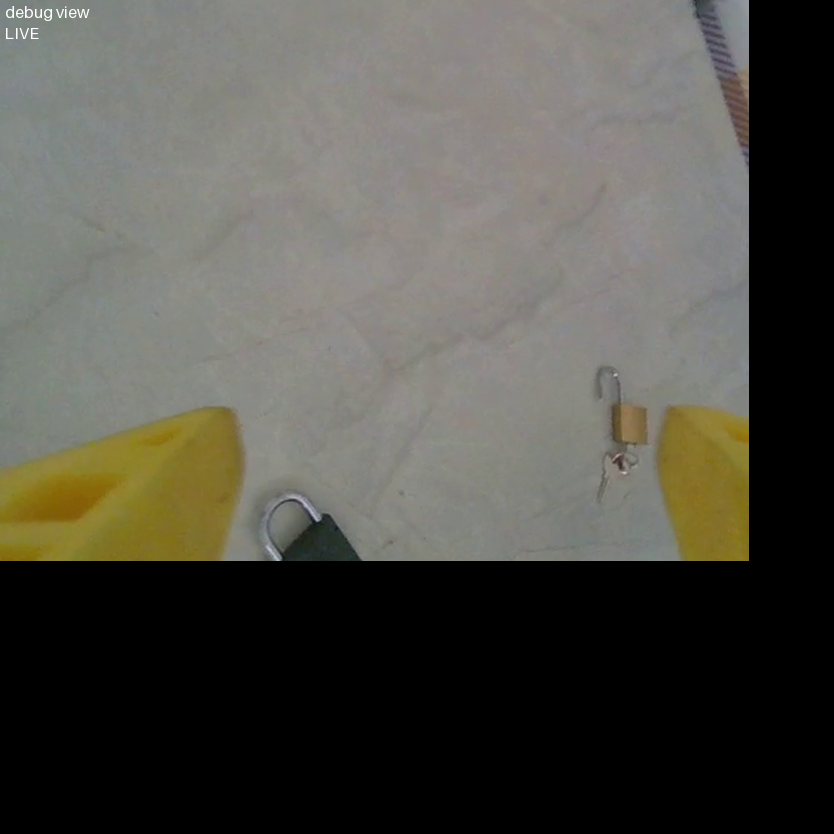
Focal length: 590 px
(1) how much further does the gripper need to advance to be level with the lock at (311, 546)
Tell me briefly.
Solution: That'd be 3.7 inches.
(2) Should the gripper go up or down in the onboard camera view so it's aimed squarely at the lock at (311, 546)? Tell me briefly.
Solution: Down, in the image.
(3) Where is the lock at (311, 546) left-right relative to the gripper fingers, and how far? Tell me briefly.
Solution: It's 2.3 inches to the left.
